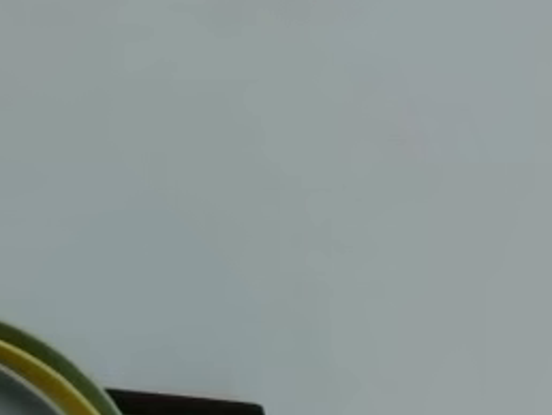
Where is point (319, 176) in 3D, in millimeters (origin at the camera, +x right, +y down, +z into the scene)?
(17, -12, 516)

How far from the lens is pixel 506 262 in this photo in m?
0.534

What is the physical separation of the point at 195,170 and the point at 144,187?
2.1cm

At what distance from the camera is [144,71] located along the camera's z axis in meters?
0.498

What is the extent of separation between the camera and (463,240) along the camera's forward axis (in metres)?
0.530

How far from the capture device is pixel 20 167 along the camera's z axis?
0.504m

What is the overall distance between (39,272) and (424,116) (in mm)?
162

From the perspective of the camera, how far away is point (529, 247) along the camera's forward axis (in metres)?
0.533

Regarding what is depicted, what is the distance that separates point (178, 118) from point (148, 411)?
12.5cm

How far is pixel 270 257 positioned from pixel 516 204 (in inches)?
3.81

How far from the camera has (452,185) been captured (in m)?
0.523

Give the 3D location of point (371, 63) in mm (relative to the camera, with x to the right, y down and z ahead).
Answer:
(35, -54, 506)

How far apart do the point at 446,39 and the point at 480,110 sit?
0.031 metres

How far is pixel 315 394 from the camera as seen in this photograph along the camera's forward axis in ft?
1.782

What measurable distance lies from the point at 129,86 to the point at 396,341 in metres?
0.151

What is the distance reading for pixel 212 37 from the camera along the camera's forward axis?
1.628ft

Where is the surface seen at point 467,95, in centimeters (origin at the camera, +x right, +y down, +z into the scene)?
(7.1, -4.2, 51.4)

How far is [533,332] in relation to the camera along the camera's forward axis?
0.544m
